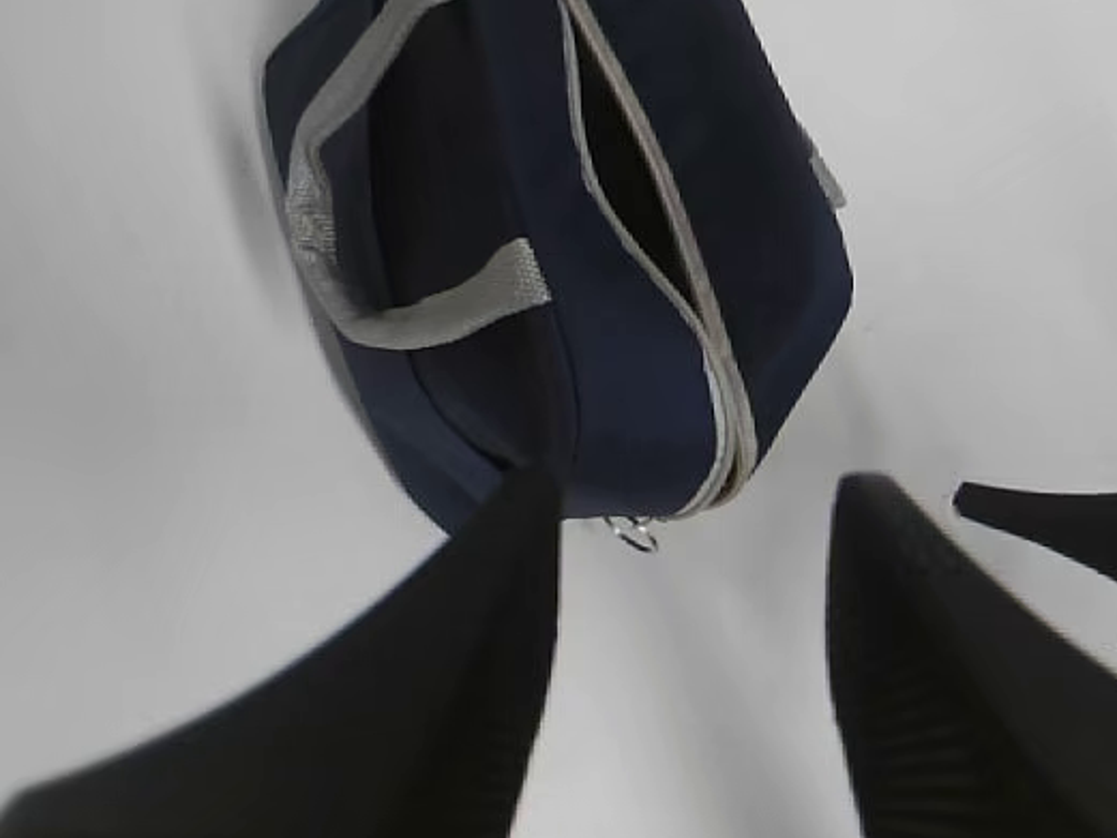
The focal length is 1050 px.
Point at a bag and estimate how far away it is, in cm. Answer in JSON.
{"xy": [564, 228], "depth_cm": 31.8}
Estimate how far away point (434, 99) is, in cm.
35.6
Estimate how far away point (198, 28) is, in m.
0.503
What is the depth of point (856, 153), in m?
0.621
